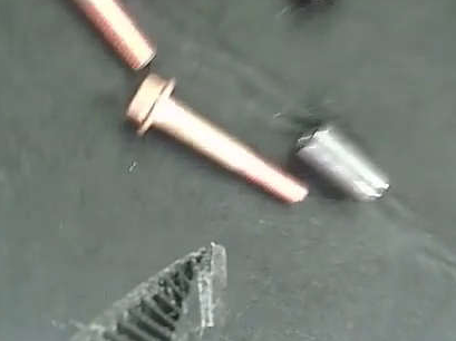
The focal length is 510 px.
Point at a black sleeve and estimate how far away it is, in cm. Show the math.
Pixel: (341, 164)
Endpoints: (305, 134), (381, 196)
Apparent size = √((381 − 305)² + (196 − 134)²) = 98 px
Actual size ≈ 4.2 cm
Distance from the camera = focal length × actual size ÷ apparent size = 510 × 4.2 ÷ 98 = 21.9 cm
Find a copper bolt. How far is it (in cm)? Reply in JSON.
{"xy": [213, 139], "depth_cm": 19.3}
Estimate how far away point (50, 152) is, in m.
0.19
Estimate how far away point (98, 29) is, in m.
0.18
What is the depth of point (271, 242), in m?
0.21
